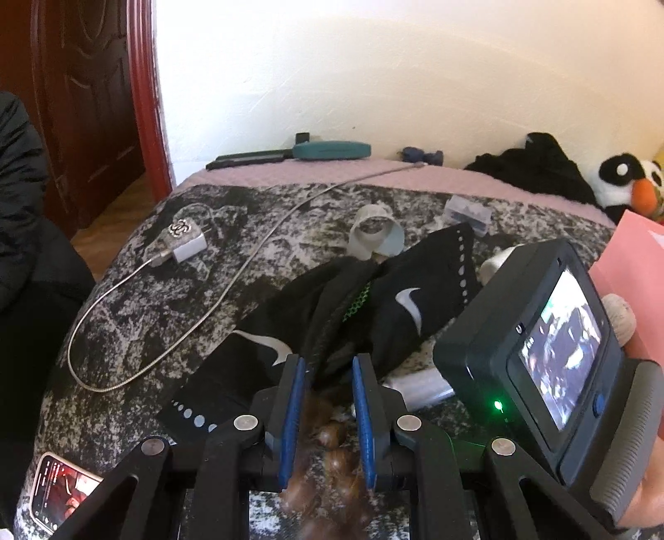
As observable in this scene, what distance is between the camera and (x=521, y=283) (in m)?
0.10

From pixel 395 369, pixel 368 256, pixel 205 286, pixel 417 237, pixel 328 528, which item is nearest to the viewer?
pixel 328 528

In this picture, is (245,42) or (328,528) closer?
(328,528)

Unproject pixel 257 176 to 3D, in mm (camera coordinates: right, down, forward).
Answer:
(-131, -184, 499)

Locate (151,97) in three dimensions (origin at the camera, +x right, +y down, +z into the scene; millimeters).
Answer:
(-478, -483, 567)

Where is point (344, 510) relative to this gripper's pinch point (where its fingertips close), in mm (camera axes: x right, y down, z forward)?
(9, 114, 15)

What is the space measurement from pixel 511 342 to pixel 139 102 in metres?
0.91

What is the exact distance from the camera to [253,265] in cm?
31.6

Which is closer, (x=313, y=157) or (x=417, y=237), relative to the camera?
(x=417, y=237)

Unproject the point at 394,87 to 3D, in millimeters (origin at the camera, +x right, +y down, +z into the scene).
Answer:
(142, -419, 539)

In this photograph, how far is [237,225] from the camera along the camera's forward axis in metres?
0.37

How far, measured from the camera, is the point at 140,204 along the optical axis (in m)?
1.16

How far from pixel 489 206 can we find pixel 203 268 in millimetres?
455

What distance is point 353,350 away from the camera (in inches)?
7.98

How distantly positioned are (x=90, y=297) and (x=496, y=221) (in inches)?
23.17

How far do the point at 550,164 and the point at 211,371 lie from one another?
0.78 meters

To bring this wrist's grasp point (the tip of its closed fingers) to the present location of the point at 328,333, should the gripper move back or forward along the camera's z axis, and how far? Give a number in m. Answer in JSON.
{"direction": "forward", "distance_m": 0.068}

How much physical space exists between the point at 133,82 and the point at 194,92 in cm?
20.9

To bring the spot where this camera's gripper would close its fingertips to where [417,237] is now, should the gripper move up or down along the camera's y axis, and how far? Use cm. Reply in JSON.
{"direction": "up", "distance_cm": 8.8}

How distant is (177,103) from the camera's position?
1.917 ft

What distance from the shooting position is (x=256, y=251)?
336mm

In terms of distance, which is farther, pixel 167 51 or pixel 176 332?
pixel 167 51

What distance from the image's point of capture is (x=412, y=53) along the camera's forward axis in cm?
47.8

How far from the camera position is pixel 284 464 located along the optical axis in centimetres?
6.6

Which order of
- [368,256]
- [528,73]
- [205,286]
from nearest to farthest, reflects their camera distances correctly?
[205,286] < [368,256] < [528,73]

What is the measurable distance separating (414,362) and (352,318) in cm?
7.0

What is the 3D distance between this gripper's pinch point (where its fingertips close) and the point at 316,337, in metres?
0.07
